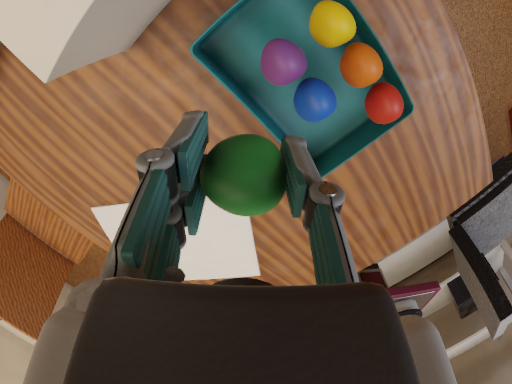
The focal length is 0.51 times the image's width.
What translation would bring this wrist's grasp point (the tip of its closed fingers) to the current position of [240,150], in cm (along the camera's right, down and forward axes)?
(-0.1, -0.5, -1.5)

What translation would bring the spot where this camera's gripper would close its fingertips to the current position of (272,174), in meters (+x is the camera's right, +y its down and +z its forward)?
(0.013, 0.006, -0.016)

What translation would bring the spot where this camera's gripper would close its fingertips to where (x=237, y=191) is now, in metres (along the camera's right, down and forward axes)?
(-0.002, 0.014, -0.019)

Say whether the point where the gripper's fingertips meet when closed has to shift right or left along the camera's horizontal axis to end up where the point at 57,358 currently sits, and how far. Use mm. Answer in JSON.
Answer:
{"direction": "left", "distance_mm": 28}

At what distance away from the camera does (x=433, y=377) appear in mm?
30

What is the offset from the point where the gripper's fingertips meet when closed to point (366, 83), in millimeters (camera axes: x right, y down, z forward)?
(110, -88, 86)

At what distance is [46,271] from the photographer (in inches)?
32.68

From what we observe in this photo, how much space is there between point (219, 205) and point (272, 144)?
0.128ft

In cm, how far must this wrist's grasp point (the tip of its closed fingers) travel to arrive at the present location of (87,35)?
15.3

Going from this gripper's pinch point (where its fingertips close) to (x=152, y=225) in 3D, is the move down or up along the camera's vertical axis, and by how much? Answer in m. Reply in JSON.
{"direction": "down", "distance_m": 0.023}

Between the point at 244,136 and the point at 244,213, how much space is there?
0.037m

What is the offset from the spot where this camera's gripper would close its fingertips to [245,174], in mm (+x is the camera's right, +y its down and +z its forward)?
(1, 6, -20)

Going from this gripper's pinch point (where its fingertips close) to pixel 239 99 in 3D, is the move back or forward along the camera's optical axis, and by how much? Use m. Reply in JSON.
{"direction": "forward", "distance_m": 0.130}

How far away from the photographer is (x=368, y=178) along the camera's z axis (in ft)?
1.271

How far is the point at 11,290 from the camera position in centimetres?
65.1

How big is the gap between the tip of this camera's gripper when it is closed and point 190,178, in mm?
36

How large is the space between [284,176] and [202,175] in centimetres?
3.8

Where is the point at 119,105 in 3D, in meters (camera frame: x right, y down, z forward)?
(-0.181, -0.115, 0.304)

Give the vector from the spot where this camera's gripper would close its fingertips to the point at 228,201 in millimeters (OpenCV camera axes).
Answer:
(-6, 18, -15)

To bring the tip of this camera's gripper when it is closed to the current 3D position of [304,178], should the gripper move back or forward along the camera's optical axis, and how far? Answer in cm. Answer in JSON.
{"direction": "back", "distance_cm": 2.0}
